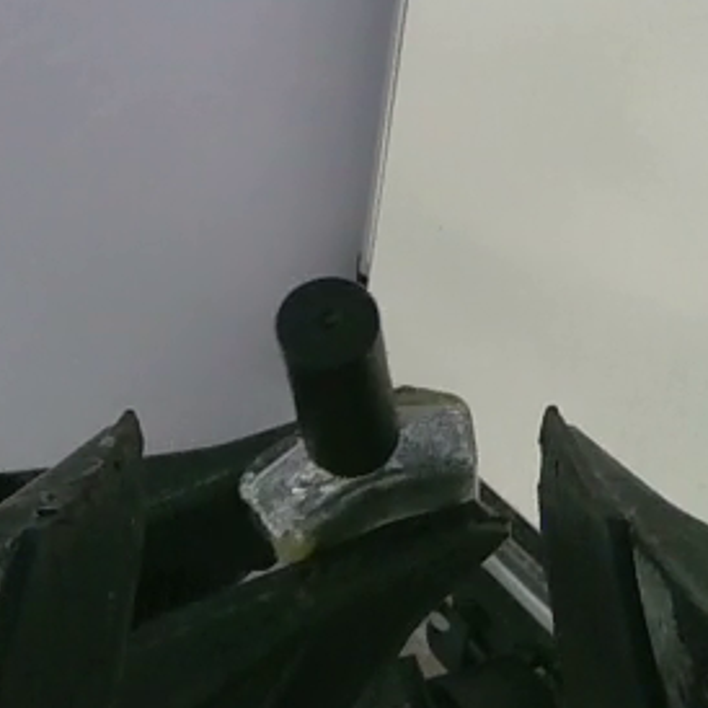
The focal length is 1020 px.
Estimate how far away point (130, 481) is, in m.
0.140
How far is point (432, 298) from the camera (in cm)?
56.9
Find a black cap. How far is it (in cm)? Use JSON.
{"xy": [329, 326], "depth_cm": 13.4}
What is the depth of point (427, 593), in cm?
17.5
